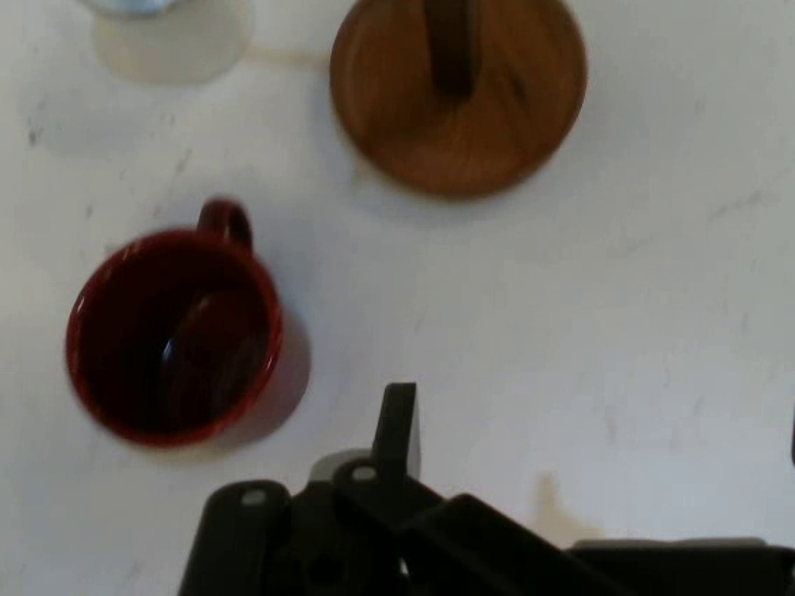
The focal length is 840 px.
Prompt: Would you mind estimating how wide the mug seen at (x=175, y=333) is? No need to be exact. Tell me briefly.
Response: Approximately 0.10 metres.

